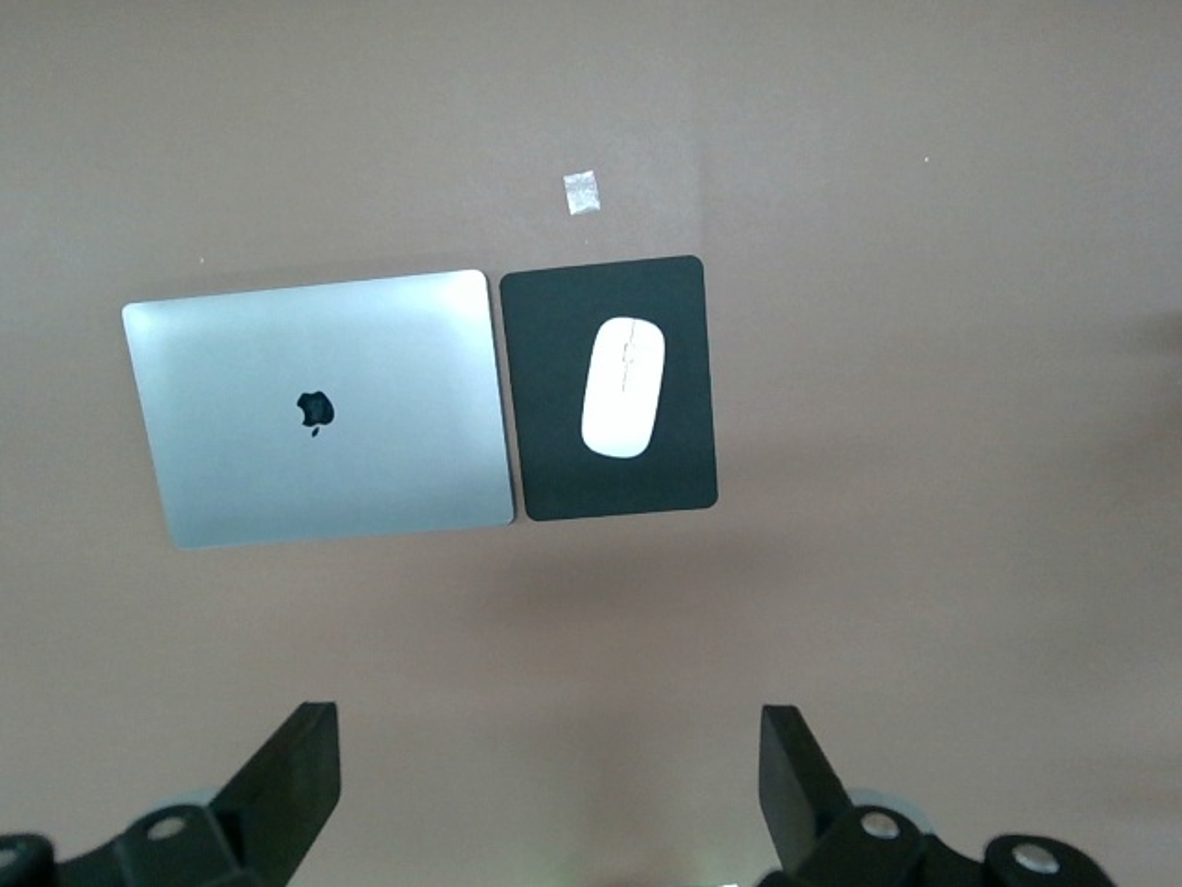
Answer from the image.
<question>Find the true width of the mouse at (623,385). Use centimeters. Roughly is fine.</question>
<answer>The real-world width of the mouse at (623,385) is close to 6 cm.</answer>
